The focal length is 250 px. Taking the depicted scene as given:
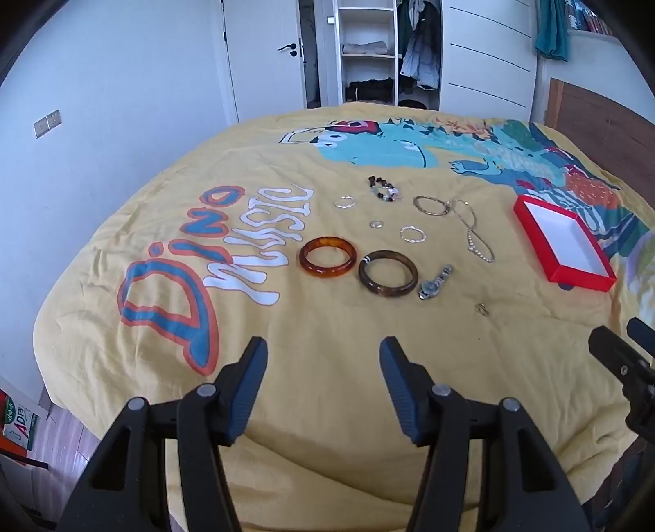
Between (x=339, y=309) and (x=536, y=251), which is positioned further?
(x=536, y=251)

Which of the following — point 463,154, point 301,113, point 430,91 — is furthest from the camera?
point 430,91

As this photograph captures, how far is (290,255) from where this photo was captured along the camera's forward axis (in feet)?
1.079

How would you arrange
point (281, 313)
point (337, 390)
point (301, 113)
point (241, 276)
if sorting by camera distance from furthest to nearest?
1. point (301, 113)
2. point (241, 276)
3. point (281, 313)
4. point (337, 390)

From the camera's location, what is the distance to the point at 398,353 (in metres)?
0.101

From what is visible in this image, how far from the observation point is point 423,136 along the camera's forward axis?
2.340 ft

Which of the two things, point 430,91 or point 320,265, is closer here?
point 320,265

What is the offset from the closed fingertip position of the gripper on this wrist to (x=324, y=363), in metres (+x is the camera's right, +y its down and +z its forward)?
(0.000, 0.047, 0.096)

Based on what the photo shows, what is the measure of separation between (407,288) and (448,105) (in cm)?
161.7

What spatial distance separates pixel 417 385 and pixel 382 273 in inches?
9.27

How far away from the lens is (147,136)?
45.03 inches

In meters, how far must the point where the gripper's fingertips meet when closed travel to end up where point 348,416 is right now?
0.108

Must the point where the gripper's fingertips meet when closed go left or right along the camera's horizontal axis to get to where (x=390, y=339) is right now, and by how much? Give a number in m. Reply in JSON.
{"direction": "right", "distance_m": 0.031}

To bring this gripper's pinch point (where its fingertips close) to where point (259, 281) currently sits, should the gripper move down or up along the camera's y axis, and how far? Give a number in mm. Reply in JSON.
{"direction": "up", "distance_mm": 28}

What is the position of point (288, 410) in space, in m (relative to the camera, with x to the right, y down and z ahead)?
(-0.031, 0.118, 0.198)

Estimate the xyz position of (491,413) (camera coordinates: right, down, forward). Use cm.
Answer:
(5.8, 4.8, 6.3)

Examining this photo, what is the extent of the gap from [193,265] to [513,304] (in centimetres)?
43.9

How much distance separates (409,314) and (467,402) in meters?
0.202

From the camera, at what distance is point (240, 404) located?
76 mm

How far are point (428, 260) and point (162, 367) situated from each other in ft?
1.154

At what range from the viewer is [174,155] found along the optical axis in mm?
1447

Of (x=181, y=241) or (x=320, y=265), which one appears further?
(x=181, y=241)

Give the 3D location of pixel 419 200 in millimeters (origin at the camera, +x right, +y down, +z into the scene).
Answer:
(178, -140, 431)

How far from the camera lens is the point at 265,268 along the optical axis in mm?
312

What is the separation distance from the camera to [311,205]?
16.53 inches

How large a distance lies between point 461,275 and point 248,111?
2.346m

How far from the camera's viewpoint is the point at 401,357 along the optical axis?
97 mm
